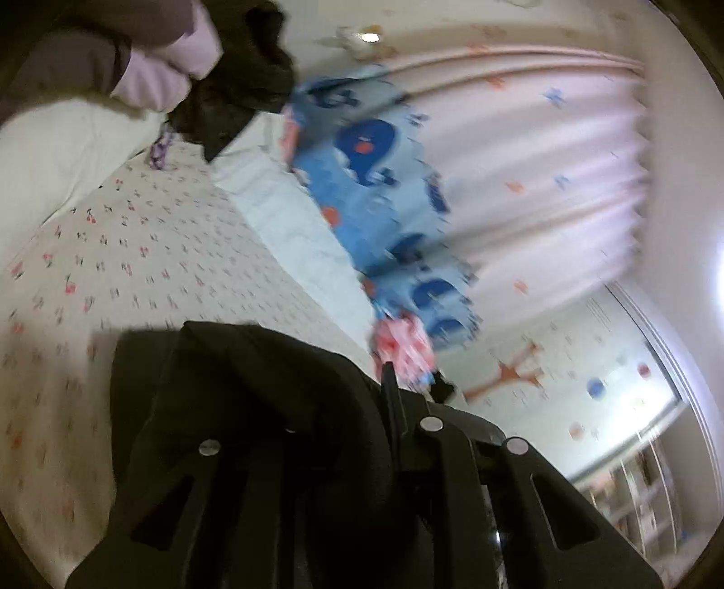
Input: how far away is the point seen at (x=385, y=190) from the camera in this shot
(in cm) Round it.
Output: roughly 102 cm
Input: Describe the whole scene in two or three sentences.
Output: A dark gripper is over a bed with a pale sheet dotted with small reddish prints, and a dark piece of cloth lies close to it. More fabric is heaped at the upper left, and curtains with blue sea-animal patterns hang beyond the bed. A white surface with a brown animal-like figure and colored dots stands to the right, next to some shelving.
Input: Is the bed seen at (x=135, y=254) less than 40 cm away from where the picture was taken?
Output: yes
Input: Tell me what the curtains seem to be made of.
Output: They seem to be made of lightweight printed fabric.
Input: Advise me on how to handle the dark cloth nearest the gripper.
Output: Pinch a fold of the cloth and lift it slowly so the sheet underneath isn't dragged along.
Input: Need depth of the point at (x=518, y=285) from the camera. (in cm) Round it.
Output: roughly 145 cm
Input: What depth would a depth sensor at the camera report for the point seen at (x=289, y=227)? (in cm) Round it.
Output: roughly 73 cm
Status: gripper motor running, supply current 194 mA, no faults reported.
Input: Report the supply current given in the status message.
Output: 194 mA
